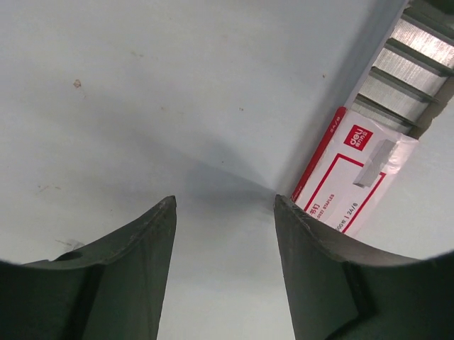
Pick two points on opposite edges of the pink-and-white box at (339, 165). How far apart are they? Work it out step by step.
True size ≈ 3.9 cm
Opposite edges: (314, 152), (386, 190)
Size in pixels = sqrt((386 - 314)^2 + (190 - 152)^2) = 81 px
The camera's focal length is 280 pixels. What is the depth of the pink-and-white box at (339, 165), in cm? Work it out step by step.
Distance from the camera = focal length * true size / size in pixels = 280 * 3.9 / 81 = 13.5 cm
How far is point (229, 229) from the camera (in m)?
0.163
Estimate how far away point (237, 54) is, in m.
0.131
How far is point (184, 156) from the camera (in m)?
0.151
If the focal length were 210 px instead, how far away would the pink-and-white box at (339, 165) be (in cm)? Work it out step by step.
Distance from the camera = focal length * true size / size in pixels = 210 * 3.9 / 81 = 10.1 cm
